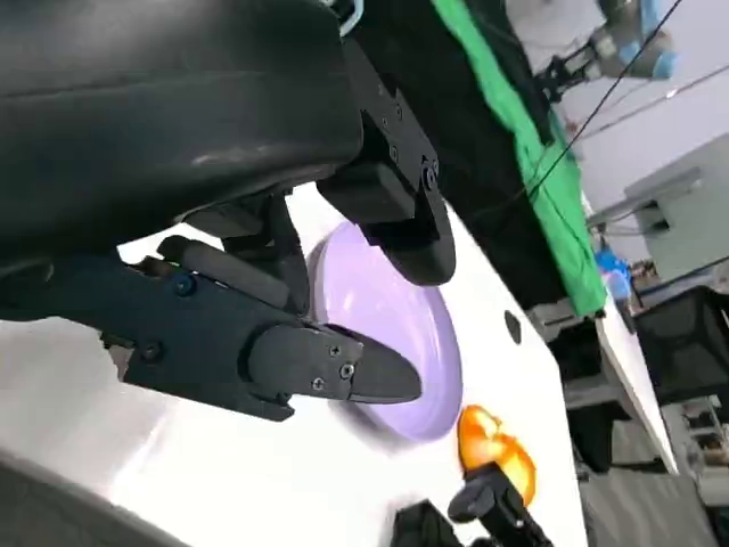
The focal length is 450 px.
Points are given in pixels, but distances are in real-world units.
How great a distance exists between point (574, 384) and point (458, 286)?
930 mm

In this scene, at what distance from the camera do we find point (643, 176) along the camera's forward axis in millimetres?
2108

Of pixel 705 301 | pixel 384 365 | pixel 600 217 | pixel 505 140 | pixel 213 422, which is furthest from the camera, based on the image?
pixel 705 301

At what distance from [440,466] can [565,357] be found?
1397 millimetres

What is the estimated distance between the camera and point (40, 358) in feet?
0.61

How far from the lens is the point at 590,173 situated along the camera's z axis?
2160mm

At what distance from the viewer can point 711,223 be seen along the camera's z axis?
124.6 cm

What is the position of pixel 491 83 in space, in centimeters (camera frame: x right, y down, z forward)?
(22.5, -35.8, 83.2)

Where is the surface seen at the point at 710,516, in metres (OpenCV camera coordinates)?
(3.949, 2.821, 5.159)

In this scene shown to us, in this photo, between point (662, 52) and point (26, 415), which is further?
point (662, 52)

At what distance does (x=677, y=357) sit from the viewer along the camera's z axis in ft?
6.28

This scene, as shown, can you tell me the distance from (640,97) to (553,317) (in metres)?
1.44

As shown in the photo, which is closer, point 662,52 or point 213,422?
point 213,422

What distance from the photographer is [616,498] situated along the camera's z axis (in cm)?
303.0

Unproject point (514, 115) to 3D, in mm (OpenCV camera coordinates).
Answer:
(287, -319, 891)

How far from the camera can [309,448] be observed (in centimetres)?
28.6

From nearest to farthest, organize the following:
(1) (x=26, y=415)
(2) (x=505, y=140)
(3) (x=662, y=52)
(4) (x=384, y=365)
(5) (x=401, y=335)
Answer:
(4) (x=384, y=365) < (1) (x=26, y=415) < (5) (x=401, y=335) < (2) (x=505, y=140) < (3) (x=662, y=52)

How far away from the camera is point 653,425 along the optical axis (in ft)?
4.06

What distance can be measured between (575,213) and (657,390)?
129.6 centimetres

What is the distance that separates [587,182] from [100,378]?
2366 millimetres

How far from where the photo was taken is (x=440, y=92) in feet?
2.66

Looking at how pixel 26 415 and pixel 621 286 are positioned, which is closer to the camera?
pixel 26 415

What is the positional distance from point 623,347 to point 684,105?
51.45 inches
